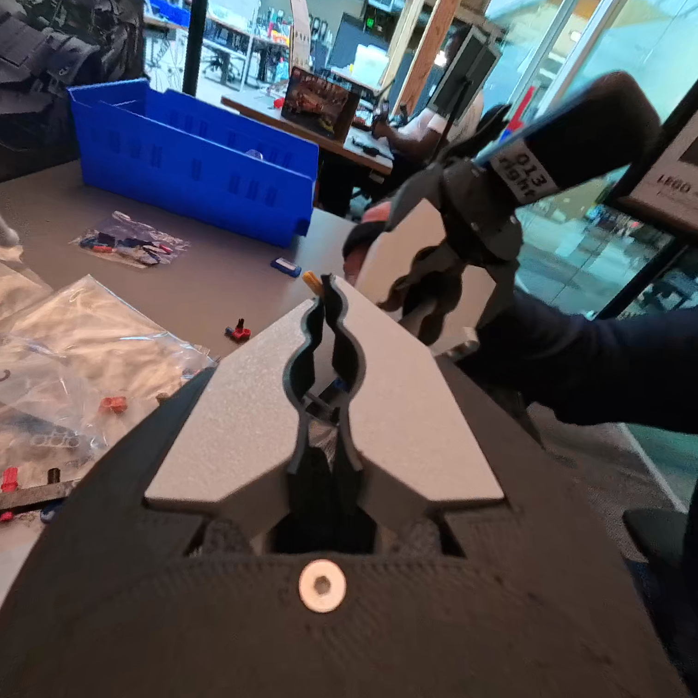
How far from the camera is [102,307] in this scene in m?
0.228

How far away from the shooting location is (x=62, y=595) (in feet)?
0.168

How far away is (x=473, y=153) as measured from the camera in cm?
189.7

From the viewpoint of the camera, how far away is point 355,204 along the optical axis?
237.5cm

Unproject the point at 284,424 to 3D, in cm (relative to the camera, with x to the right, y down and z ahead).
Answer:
(-1.4, 1.5, 7.8)

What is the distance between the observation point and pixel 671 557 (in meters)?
0.479

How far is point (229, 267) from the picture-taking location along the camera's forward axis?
412 mm

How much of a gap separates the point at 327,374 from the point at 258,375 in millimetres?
252

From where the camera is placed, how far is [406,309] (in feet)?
0.803

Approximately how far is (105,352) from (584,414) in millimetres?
479

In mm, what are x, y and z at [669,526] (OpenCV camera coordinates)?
(403, 222, 519)

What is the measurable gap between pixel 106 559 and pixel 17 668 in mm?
13

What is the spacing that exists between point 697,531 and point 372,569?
0.453 meters

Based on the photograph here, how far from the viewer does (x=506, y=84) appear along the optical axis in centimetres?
461.0

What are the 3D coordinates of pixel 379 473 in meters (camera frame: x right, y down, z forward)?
(0.005, 0.022, 0.070)

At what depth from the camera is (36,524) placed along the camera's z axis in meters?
0.157

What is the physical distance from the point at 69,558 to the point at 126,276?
0.341 m

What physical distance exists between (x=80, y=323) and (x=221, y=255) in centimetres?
22.9
